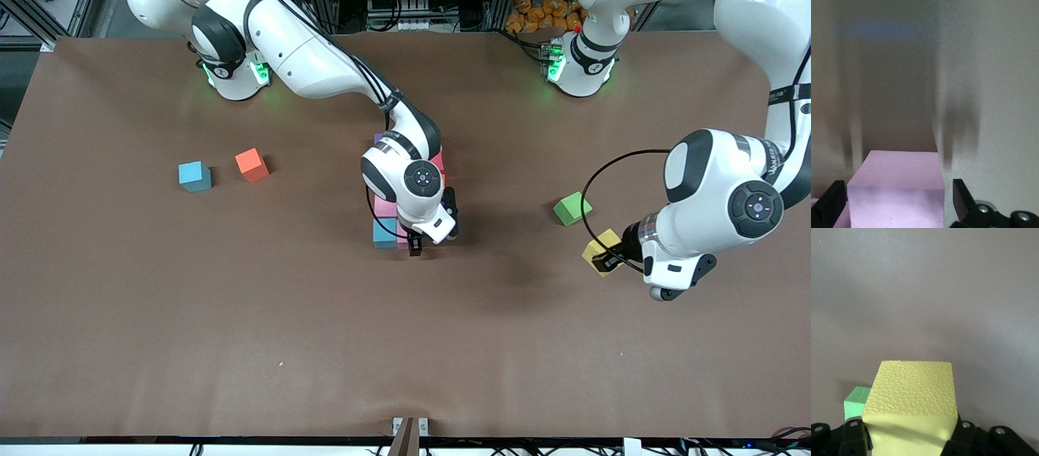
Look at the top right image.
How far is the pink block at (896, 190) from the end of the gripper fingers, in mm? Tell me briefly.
Distance from the claw tips to the pink block at (896, 190) is estimated at 51 mm.

